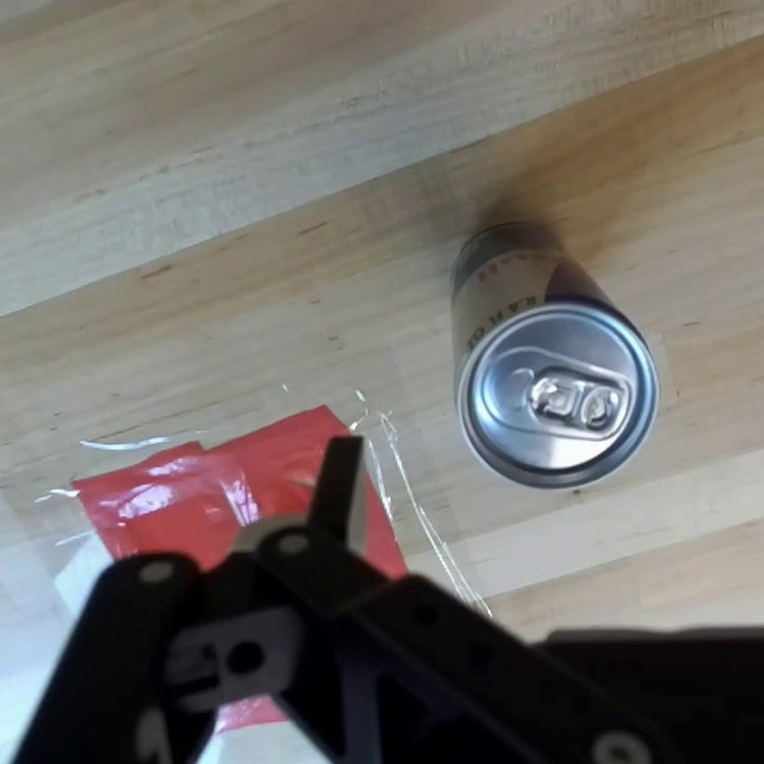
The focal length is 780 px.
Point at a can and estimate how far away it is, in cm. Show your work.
Location: (559, 396)
Edge pixels: (455, 360), (648, 350)
Size in pixels = sqrt((648 - 455)^2 + (360 - 350)^2) = 193 px
True size: about 4.9 cm
Depth = focal length * true size / size in pixels = 780 * 4.9 / 193 = 19.8 cm
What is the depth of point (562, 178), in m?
0.311
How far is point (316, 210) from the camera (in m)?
0.317
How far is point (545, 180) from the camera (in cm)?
31.2
